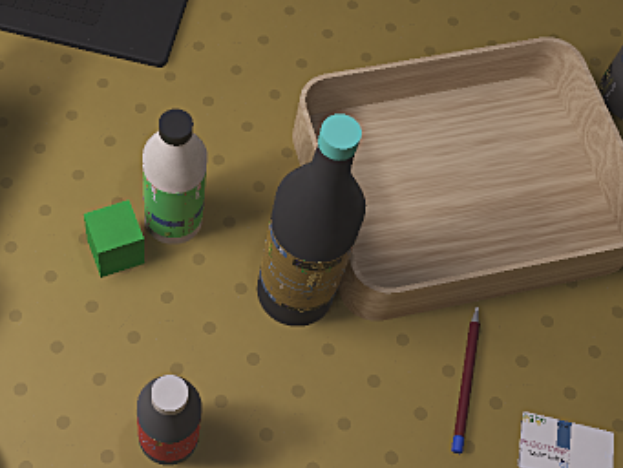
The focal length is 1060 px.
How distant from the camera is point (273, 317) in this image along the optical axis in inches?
40.75

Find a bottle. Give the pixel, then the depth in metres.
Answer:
(174, 180), 0.943 metres

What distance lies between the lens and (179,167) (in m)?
0.935

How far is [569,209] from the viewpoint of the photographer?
1131 mm

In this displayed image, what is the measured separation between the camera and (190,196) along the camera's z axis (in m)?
0.978

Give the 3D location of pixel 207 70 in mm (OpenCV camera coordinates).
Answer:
(-114, -180, 1155)

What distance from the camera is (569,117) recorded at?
1.181 metres

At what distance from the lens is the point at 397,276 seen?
1.072 meters

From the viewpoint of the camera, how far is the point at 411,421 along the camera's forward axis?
1012 mm

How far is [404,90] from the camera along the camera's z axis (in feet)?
3.779
